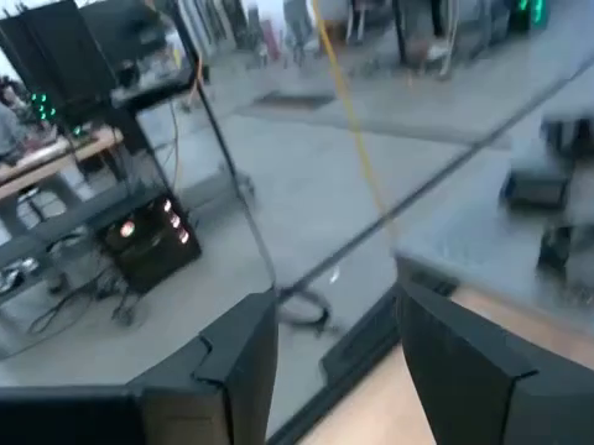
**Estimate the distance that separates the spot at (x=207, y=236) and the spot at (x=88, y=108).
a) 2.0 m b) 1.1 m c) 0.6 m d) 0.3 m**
b

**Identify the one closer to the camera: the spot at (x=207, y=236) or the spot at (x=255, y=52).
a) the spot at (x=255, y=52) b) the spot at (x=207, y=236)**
b

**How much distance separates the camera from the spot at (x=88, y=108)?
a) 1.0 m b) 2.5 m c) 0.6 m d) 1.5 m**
b

